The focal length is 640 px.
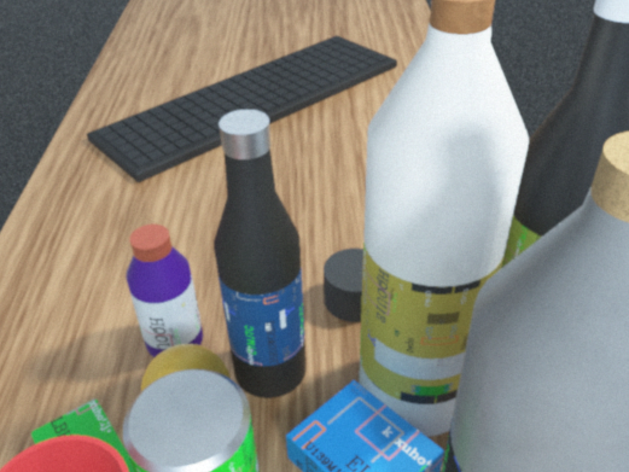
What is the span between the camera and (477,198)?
343 millimetres

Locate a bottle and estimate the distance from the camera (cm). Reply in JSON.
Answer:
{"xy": [436, 208], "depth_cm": 34.7}

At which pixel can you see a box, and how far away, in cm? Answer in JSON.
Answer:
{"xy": [363, 456], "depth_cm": 43.4}

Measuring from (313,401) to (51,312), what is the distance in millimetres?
263

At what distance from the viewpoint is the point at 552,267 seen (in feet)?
0.735

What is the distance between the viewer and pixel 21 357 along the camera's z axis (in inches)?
21.50

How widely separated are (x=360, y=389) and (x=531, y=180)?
0.631 ft

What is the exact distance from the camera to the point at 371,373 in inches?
18.35

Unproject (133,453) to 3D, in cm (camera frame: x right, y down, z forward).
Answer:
(-10.1, 12.1, 35.2)

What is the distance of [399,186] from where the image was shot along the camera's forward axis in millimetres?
349

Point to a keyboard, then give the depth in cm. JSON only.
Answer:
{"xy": [257, 88], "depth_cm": 88.8}

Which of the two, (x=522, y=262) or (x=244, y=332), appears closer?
(x=522, y=262)

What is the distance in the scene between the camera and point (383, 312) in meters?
0.416

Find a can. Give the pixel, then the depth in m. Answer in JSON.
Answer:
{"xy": [196, 462], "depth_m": 0.345}

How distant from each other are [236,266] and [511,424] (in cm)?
22.6

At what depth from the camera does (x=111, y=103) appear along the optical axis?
35.56 inches

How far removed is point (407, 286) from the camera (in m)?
0.389

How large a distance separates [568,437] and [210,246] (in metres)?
0.474

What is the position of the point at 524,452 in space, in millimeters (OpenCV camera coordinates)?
(79, 81, 244)
